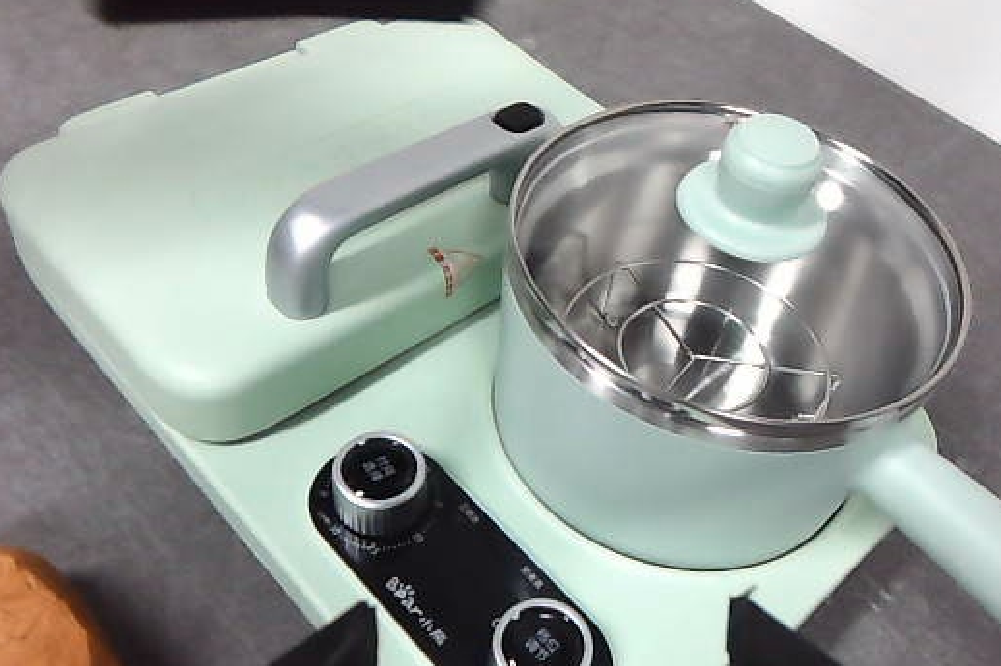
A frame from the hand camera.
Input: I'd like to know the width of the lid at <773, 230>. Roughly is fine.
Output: 10 centimetres wide.
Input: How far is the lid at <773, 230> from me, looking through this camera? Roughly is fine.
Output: The depth is 27 centimetres.
